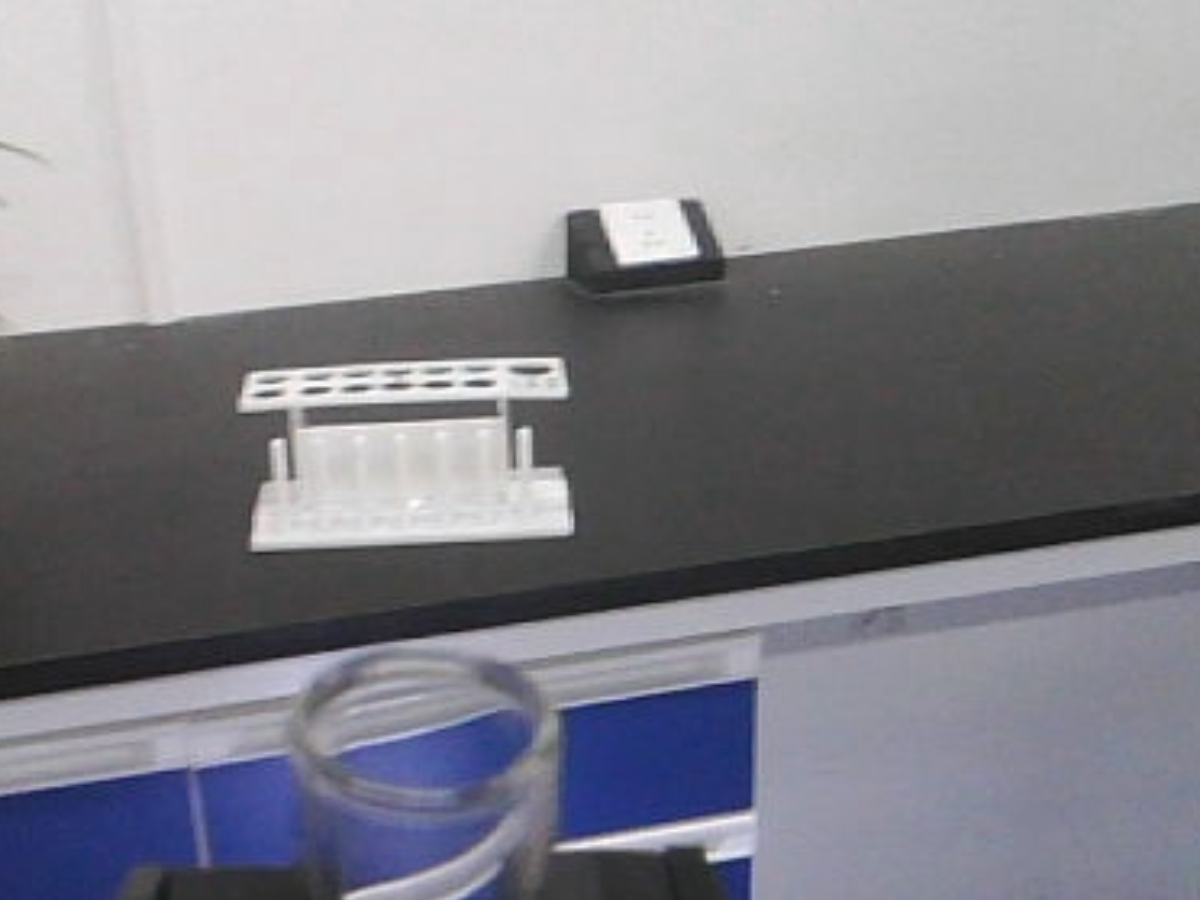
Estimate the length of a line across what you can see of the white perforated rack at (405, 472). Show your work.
Physical span ~ 12.4 cm
Edges: (401, 361), (409, 542)
Span in pixels = sqrt((409 - 401)**2 + (542 - 361)**2) = 181 px
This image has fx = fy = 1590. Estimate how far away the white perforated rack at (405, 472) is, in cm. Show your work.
Depth = focal length * physical span / span in pixels = 1590 * 12.4 / 181 = 108.9 cm
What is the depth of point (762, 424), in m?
1.21
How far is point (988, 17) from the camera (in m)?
1.64
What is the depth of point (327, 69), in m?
1.52
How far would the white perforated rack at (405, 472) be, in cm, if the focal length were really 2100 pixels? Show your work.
Depth = focal length * physical span / span in pixels = 2100 * 12.4 / 181 = 143.9 cm
